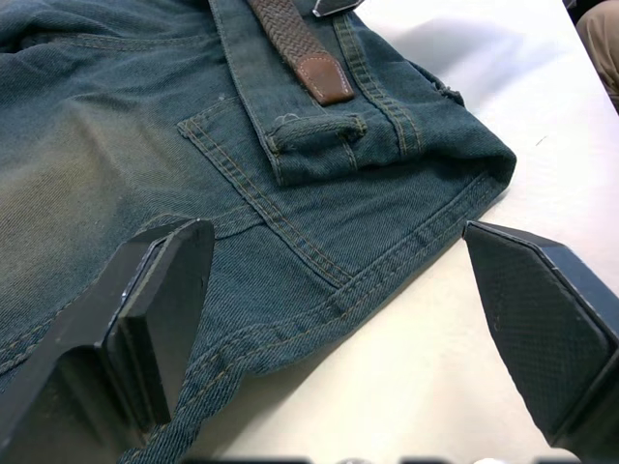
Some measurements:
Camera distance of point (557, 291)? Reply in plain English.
About 6.6 cm from the camera.
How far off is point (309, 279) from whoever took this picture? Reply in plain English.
That's 16.6 cm.
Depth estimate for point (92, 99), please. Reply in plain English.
Roughly 23.3 cm from the viewpoint.
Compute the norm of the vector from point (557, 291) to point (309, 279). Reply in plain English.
10.9 cm
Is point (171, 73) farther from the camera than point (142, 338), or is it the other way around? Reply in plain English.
I think point (171, 73).
